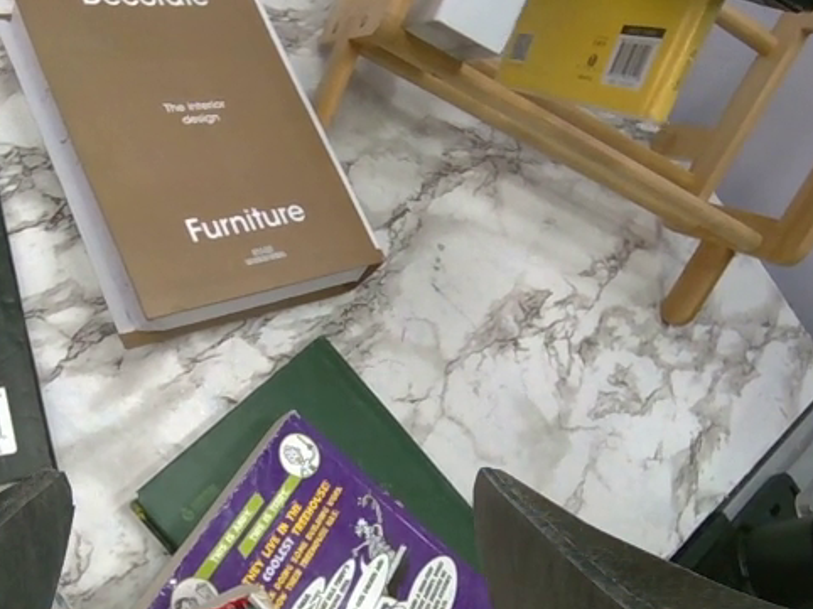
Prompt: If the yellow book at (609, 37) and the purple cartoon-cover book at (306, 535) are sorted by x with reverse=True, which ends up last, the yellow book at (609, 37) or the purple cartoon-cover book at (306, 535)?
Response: The purple cartoon-cover book.

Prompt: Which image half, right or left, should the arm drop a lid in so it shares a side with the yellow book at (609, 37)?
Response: Right.

